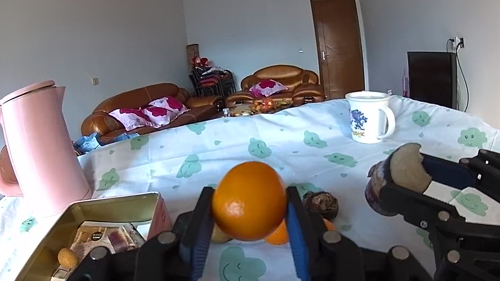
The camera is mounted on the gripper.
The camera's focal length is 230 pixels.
Edge to edge, the orange at column 248, row 201 spans four centimetres.
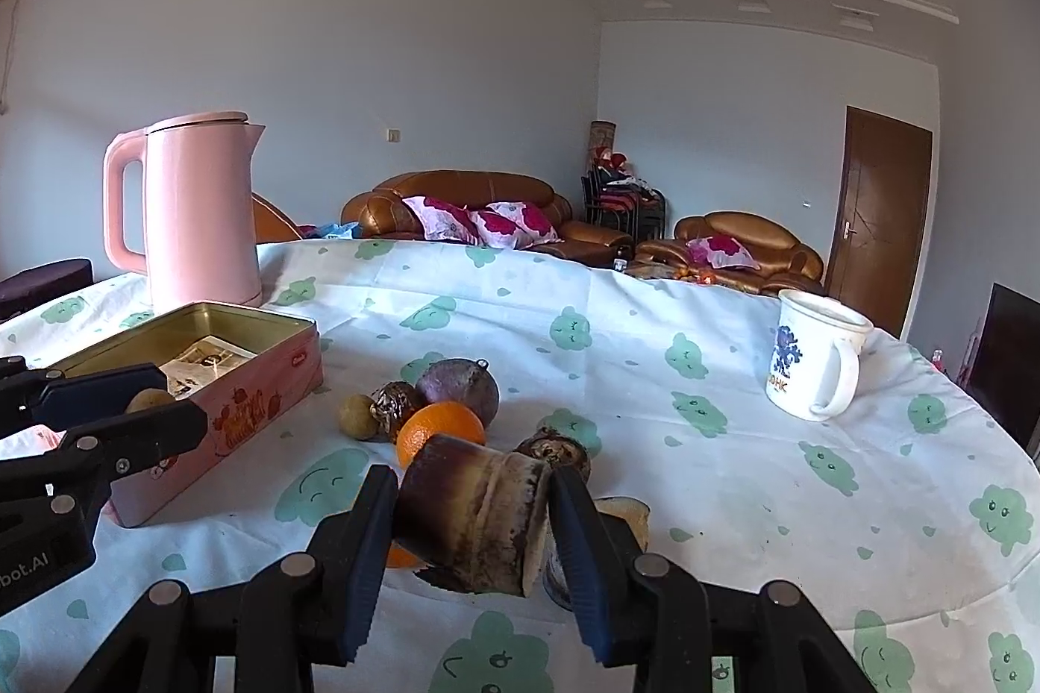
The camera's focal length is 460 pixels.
Edge to edge, the cut brown tuber at column 471, row 509 spans four centimetres.
